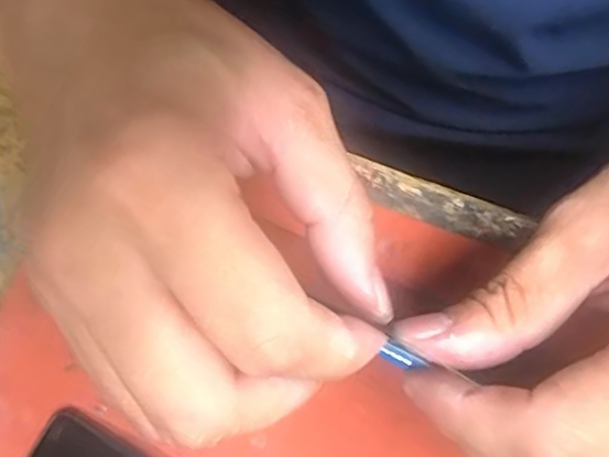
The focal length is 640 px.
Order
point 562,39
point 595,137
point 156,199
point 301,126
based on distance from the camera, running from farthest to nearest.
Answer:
point 595,137, point 562,39, point 301,126, point 156,199

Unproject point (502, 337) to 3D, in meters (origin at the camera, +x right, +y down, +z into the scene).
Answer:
(0.054, 0.029, 0.173)

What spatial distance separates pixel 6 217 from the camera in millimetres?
276

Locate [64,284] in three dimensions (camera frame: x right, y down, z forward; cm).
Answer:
(-5.4, 1.2, 14.1)

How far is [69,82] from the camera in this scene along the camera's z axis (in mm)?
151

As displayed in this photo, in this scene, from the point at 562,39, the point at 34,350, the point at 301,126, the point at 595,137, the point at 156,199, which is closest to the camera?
the point at 156,199

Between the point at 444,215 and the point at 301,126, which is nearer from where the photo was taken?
the point at 301,126

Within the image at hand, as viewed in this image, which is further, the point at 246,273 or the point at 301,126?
the point at 301,126

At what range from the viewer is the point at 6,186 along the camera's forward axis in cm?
27.9

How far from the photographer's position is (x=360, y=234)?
0.555 feet

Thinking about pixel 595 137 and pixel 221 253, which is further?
pixel 595 137

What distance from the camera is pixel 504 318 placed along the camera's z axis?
0.17 m

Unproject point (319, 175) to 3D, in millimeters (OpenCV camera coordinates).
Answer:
(4, -14, 169)

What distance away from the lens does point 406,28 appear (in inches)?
12.41

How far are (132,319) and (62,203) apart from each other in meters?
0.03

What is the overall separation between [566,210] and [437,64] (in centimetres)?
17.1

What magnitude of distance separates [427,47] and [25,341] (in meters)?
0.23

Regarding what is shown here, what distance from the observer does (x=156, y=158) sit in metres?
0.13

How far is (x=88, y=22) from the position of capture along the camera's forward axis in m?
0.16

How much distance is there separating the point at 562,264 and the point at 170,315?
107 millimetres

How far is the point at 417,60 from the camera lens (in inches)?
13.15

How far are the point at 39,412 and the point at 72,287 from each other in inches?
5.64
